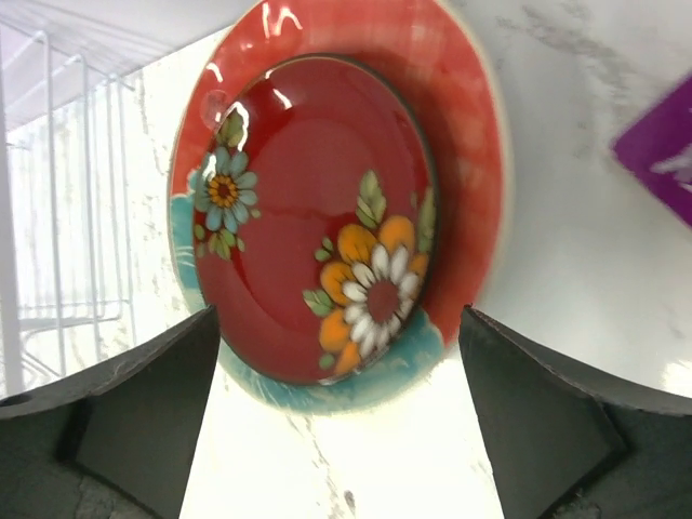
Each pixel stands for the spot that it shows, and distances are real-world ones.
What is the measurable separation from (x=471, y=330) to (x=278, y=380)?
11.5 centimetres

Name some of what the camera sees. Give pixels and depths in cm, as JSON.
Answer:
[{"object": "small dark red flowered plate", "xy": [314, 216], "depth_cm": 21.2}]

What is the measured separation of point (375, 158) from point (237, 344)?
0.408ft

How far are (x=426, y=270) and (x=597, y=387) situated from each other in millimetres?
91

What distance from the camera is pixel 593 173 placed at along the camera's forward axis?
18.0 centimetres

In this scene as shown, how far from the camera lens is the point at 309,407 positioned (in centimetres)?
20.6

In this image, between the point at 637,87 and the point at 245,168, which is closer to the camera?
the point at 637,87

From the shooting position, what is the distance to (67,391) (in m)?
0.080

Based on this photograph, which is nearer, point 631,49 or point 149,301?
point 631,49

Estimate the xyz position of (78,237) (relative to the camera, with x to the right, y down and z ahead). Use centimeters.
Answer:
(-28.2, -2.5, 44.5)

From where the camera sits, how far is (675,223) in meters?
0.164

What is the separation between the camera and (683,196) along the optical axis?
5.59 inches

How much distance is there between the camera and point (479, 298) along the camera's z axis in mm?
157

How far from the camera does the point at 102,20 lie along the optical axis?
11.78 inches

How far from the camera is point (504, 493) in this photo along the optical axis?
0.110m

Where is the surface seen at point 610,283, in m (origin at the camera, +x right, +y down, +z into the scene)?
(0.113, 0.010, 0.177)

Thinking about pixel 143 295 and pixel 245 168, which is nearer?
pixel 245 168

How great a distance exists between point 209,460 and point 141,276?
169mm
